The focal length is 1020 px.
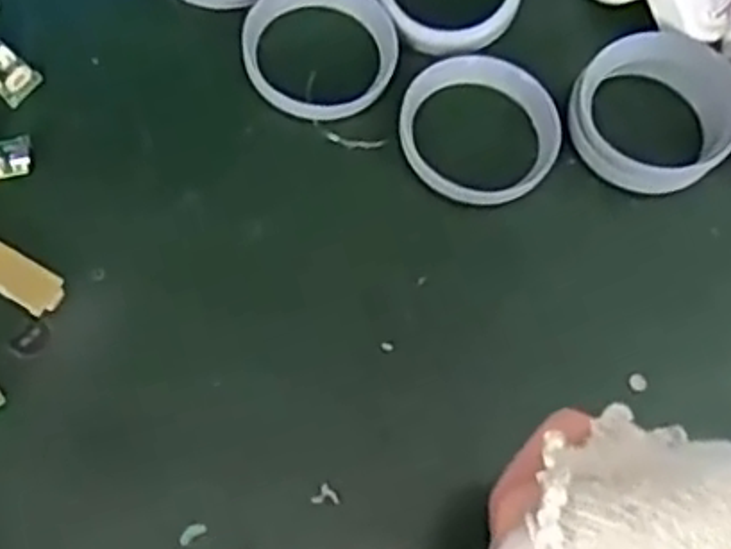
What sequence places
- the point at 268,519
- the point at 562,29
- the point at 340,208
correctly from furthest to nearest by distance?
1. the point at 562,29
2. the point at 340,208
3. the point at 268,519

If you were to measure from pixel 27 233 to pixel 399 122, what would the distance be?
14.4cm

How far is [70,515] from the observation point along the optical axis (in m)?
0.31

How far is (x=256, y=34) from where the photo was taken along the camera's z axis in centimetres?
39.4

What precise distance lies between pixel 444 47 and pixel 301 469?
17.7cm

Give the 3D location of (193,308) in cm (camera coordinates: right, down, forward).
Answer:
(-6.0, 1.2, 35.0)

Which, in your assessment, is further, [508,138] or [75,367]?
[508,138]

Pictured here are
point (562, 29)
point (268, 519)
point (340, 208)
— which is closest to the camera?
point (268, 519)

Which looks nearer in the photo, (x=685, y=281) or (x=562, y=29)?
(x=685, y=281)

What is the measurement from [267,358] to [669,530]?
160 millimetres

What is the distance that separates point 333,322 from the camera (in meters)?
0.36

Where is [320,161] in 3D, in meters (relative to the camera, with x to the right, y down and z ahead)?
(-0.017, -0.042, 0.381)

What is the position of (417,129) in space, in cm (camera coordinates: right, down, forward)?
(1.9, -5.5, 39.0)

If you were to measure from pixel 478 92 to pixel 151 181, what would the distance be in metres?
0.13

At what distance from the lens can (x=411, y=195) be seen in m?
0.38

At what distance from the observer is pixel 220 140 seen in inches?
15.01

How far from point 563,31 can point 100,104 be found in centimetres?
18.9

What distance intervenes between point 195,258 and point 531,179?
129 millimetres

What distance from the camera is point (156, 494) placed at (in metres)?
0.32

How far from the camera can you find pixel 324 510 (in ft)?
1.07

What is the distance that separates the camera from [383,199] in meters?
0.38

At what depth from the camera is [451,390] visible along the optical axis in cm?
35.5

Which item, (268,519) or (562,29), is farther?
(562,29)
